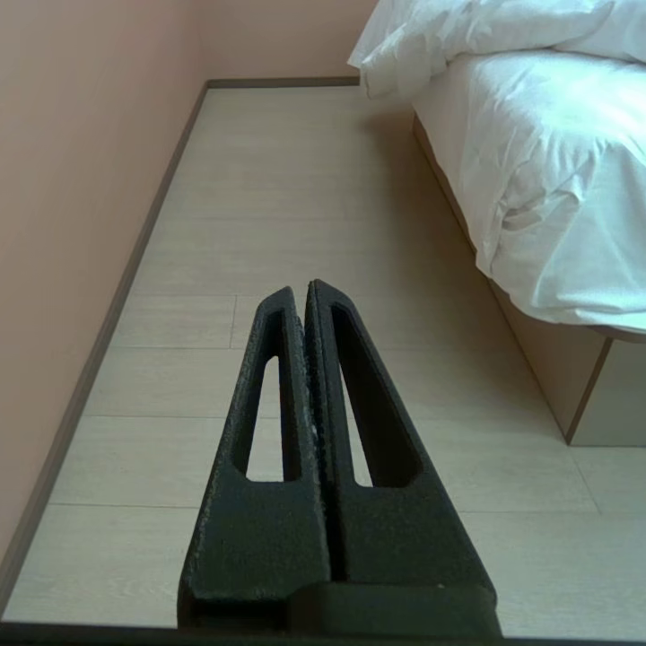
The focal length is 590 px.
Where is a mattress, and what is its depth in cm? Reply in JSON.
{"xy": [633, 171], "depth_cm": 67.3}
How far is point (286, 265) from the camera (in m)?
1.496
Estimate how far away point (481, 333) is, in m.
1.247
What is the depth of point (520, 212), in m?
0.754
